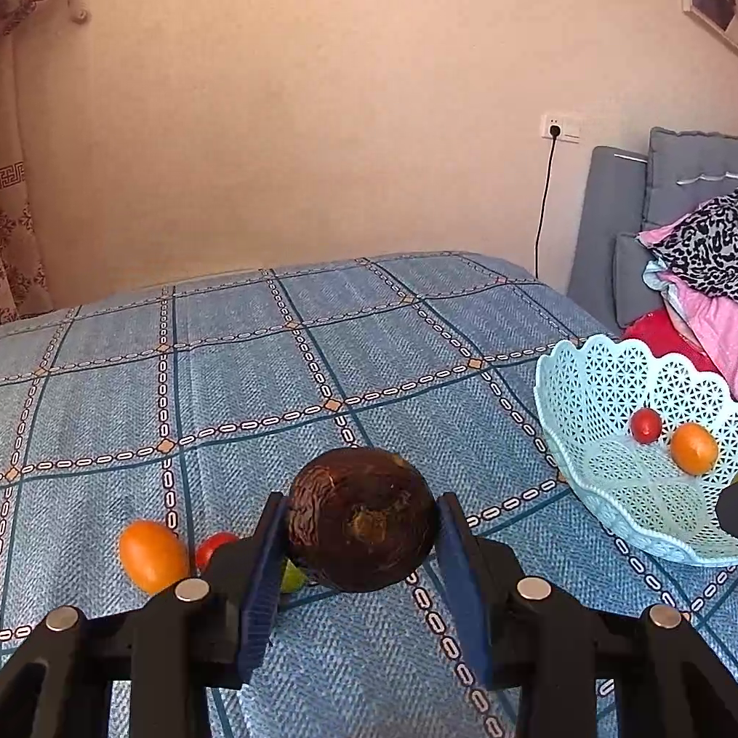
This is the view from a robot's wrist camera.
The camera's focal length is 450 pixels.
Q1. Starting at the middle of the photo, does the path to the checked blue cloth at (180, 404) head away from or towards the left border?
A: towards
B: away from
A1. A

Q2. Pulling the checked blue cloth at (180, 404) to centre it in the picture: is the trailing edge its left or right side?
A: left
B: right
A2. A

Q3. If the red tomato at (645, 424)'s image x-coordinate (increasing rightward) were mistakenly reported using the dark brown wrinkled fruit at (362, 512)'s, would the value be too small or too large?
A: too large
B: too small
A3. B

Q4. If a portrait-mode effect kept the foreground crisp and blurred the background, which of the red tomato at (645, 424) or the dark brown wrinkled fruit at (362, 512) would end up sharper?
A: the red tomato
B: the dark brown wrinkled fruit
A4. B

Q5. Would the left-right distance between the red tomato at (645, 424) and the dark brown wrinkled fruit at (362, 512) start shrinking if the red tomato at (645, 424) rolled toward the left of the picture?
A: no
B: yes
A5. B

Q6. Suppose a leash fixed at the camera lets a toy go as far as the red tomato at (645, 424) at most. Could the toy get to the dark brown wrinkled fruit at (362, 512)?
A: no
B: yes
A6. B

